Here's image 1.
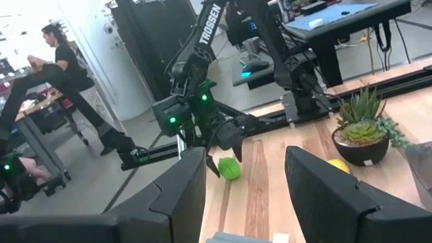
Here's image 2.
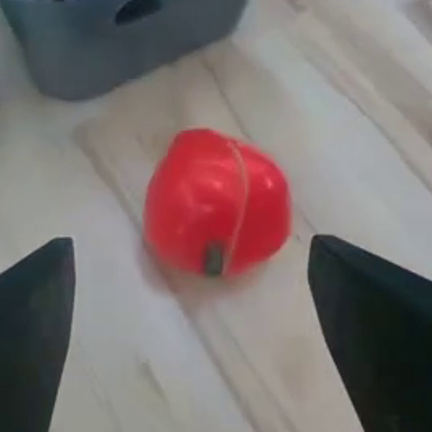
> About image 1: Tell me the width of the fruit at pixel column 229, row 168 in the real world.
54mm
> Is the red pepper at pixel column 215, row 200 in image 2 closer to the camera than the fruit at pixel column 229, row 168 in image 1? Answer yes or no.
Yes
